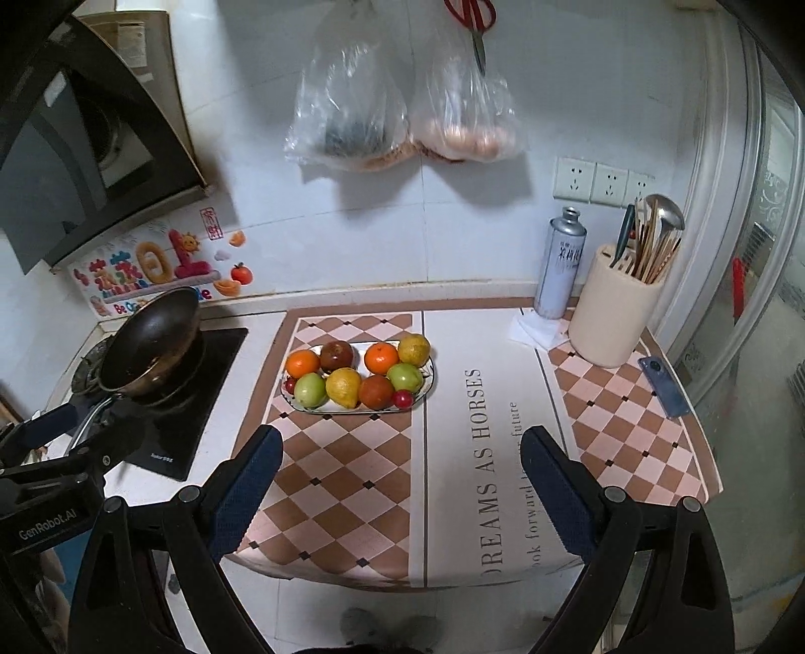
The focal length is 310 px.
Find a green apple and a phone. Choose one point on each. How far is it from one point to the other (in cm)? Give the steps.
Green apple: pixel (403, 376), depth ≈ 49.1 cm
Phone: pixel (663, 382), depth ≈ 46.2 cm
Offset in the image plane ≈ 53.5 cm
Depth offset = 49.1 − 46.2 = 2.9 cm
Total distance = √(offset in the image plane² + depth offset²) = √(53.5² + 2.9²) = 53.6 cm
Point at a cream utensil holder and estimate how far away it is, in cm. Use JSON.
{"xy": [616, 305], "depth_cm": 43.6}
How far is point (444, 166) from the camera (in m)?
0.499
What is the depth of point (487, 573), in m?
0.312
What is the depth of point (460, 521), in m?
0.368
